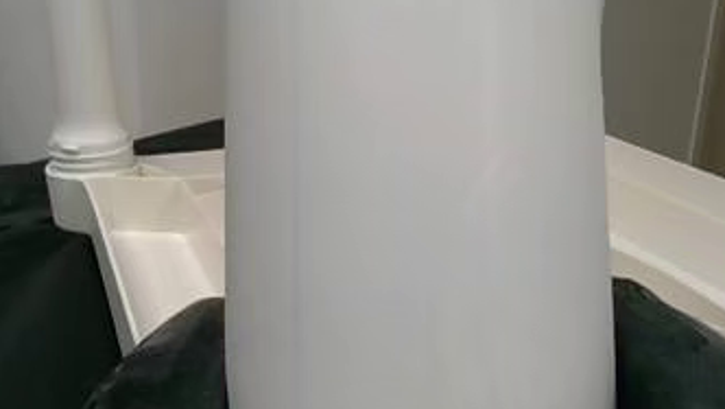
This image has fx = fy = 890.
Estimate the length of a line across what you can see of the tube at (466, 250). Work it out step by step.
Physical size: about 3.3 cm
Edges: (227, 252), (607, 250)
Apparent size = sqrt((607 - 227)^2 + (252 - 250)^2) = 380 px
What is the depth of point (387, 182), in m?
0.069
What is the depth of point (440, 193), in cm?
6.8
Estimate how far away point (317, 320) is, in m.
0.070
